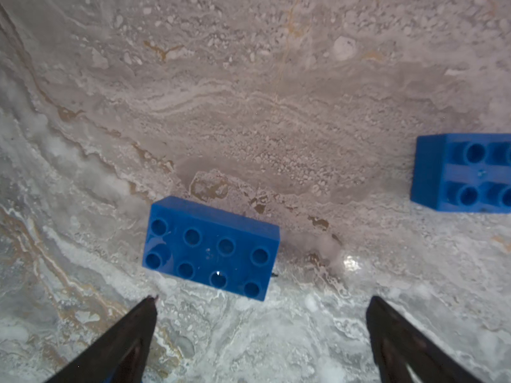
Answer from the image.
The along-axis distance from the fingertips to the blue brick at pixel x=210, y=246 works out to 1.7 centimeters.
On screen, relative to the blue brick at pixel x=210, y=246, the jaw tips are lower.
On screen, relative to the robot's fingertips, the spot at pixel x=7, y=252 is higher.
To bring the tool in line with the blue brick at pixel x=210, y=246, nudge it left.
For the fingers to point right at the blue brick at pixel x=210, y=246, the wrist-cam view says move up.
